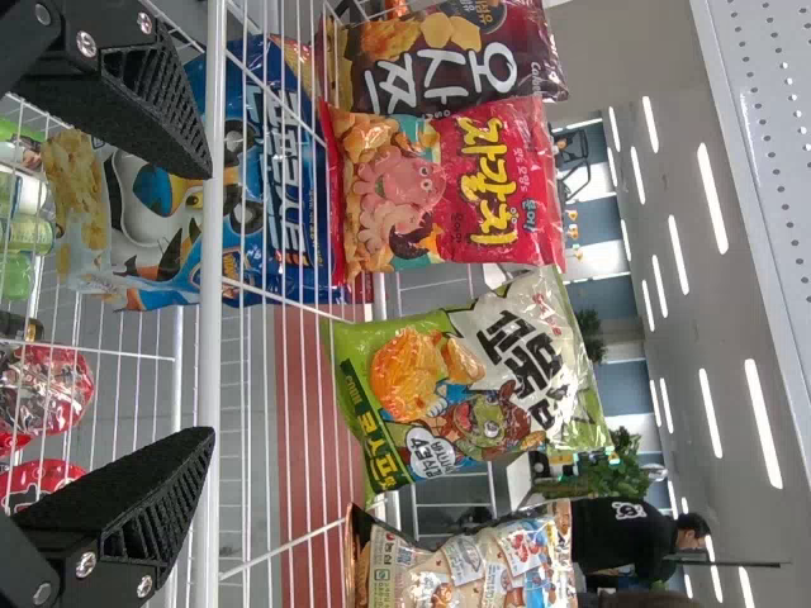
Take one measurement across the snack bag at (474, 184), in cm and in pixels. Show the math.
True span ~ 20.5 cm
Edges: (331, 192), (554, 181)
Span in pixels = sqrt((554 - 331)**2 + (192 - 181)**2) = 223 px
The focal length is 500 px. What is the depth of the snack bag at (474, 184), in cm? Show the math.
Distance from the camera = focal length * true span / span in pixels = 500 * 20.5 / 223 = 46.0 cm
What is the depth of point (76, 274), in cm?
47.1
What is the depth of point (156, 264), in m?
0.461
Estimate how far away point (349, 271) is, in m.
0.450
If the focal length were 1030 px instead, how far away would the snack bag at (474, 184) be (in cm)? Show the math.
Distance from the camera = focal length * true span / span in pixels = 1030 * 20.5 / 223 = 94.7 cm
